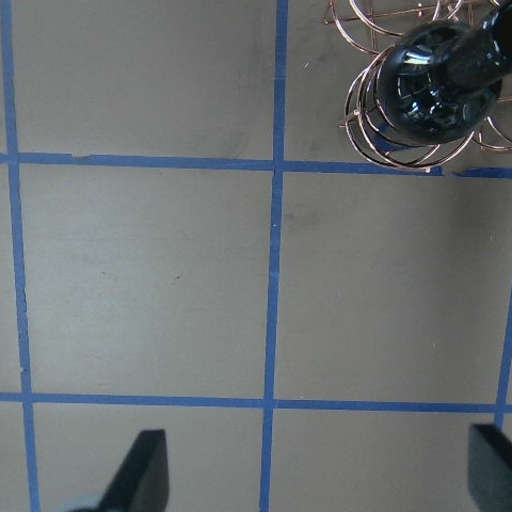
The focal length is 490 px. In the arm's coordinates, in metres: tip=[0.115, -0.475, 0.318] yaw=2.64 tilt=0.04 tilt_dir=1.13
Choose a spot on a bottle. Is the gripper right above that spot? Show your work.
Bottle: at (440, 79)
Where the gripper would land: (290, 272)
Offset right in the picture ≈ 0.077 m
Offset up in the picture ≈ 0.138 m
Picture right, in the arm's axes = (cos(yaw), sin(yaw)) = (cos(2.64), sin(2.64)) = (-0.877, 0.481)
Picture up, in the arm's axes = (-sin(yaw), cos(yaw)) = (-0.481, -0.877)
Move = offset right · picture right + offset up · picture up = 0.077 · (-0.877, 0.481) + 0.138 · (-0.481, -0.877) = (-0.134, -0.084) m
New position = tip + move = (0.115, -0.475) + (-0.134, -0.084) = (-0.019, -0.559) m
Length of the move = √((-0.134)² + (-0.084)²) = 0.158 m
Lined up (within 0.02 m)? 0.158 ≥ 0.02, so no
